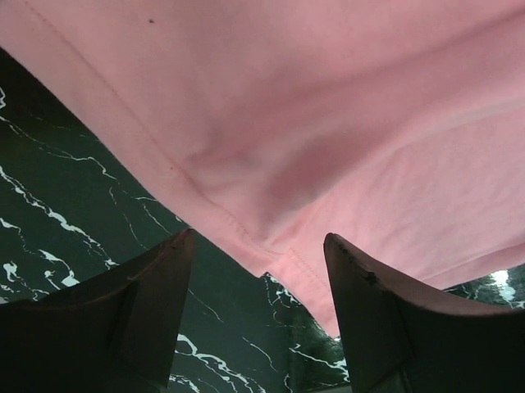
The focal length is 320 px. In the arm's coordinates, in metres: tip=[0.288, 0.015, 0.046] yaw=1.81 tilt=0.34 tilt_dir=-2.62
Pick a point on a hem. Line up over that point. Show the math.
Hem: at (246, 233)
Where the gripper would land: (265, 206)
Error right in the image ≈ -0.011 m
Error up in the image ≈ -0.018 m
Image right, in the arm's axes = (cos(yaw), sin(yaw)) = (cos(1.81), sin(1.81)) = (-0.237, 0.972)
Image up, in the arm's axes = (-sin(yaw), cos(yaw)) = (-0.972, -0.237)
Move = error right × image right + error up × image up = -0.011 × (-0.237, 0.972) + (-0.018) × (-0.972, -0.237) = (0.020, -0.006) m
New position = tip + move = (0.288, 0.015) + (0.020, -0.006) = (0.308, 0.009) m
Length of the move = √(0.020² + (-0.006)²) = 0.021 m
Already lined up (within 0.02 m)? 0.021 ≥ 0.02, so no
